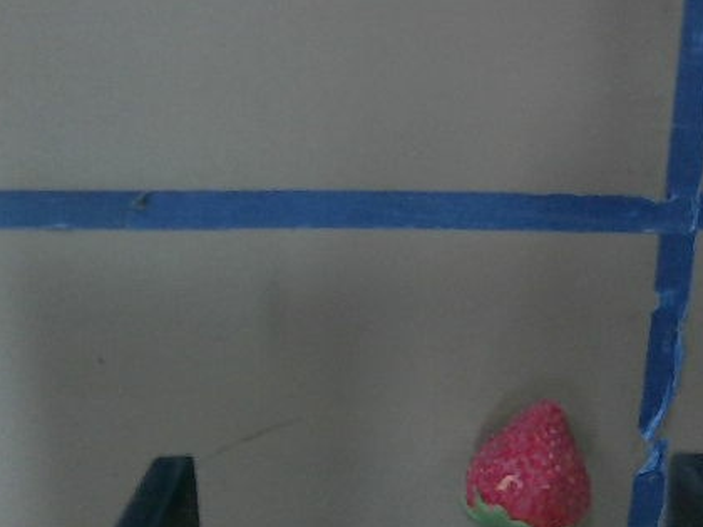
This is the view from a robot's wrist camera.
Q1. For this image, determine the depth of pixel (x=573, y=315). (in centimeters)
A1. 20.6 cm.

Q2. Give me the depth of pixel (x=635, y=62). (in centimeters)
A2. 19.5 cm.

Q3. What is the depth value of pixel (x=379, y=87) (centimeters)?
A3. 19.5 cm.

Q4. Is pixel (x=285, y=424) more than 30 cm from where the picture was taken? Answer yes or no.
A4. No.

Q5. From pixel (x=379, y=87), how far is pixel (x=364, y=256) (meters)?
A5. 0.042 m.

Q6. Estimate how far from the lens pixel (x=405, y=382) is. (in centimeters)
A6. 20.8 cm.

